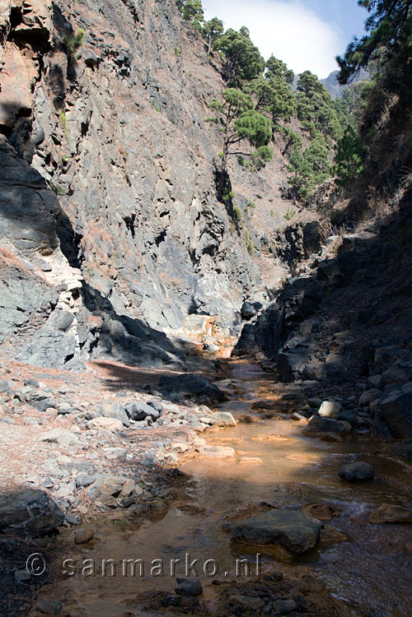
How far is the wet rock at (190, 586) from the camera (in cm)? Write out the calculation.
Endpoints: (174, 589), (202, 589)
Physical size ≈ 17.6 cm
Apparent size = 202 - 174 = 28 px
Focal length ≈ 420 px
Depth = focal length · physical size / apparent size = 420 · 17.6 / 28 = 264.0 cm
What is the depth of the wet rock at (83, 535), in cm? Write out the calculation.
Endpoints: (73, 536), (93, 536)
Physical size ≈ 15.2 cm
Apparent size = 93 - 73 = 20 px
Depth = focal length · physical size / apparent size = 420 · 15.2 / 20 = 319.2 cm
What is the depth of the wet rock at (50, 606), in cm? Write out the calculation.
Endpoints: (35, 604), (61, 610)
Physical size ≈ 14.7 cm
Apparent size = √((61 - 35)² + (610 - 604)²) = 27 px
Depth = focal length · physical size / apparent size = 420 · 14.7 / 27 = 228.7 cm
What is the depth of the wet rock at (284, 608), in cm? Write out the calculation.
Endpoints: (272, 607), (297, 606)
Physical size ≈ 13.7 cm
Apparent size = √((297 - 272)² + (607 - 606)²) = 25 px
Depth = focal length · physical size / apparent size = 420 · 13.7 / 25 = 230.2 cm
